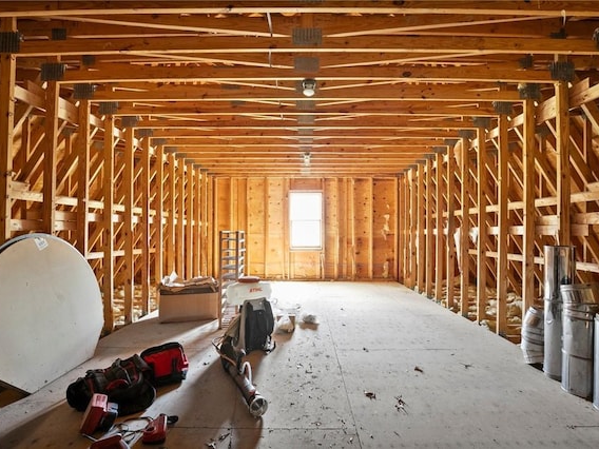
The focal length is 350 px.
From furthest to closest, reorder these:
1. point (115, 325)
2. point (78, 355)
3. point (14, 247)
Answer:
point (115, 325)
point (78, 355)
point (14, 247)

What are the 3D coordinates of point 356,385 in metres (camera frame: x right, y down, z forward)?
(0.44, 1.22, 2.68)

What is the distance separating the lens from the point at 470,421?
2.18 m

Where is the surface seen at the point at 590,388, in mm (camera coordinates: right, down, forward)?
(2055, 1160, 2477)

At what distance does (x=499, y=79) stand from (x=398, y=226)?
5632mm

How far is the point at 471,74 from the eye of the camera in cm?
326

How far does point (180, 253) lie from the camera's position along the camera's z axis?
21.5 ft

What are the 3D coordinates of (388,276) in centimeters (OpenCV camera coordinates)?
(223, 130, 882)

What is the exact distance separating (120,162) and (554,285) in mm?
6194

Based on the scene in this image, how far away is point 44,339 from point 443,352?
11.2 feet

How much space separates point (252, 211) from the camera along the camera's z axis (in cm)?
892

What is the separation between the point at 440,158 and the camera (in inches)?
228

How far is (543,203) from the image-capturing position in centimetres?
363

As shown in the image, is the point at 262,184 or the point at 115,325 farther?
the point at 262,184

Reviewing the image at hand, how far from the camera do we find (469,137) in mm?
5007

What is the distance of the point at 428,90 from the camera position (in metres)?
3.78

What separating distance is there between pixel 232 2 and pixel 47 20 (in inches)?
71.2

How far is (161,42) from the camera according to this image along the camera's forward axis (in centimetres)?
294

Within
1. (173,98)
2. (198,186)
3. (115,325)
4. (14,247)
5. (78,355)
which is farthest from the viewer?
(198,186)

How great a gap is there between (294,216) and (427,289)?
3791 millimetres

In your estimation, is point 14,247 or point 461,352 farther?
point 461,352

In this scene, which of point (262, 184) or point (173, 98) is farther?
point (262, 184)

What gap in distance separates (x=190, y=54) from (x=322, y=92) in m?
1.33
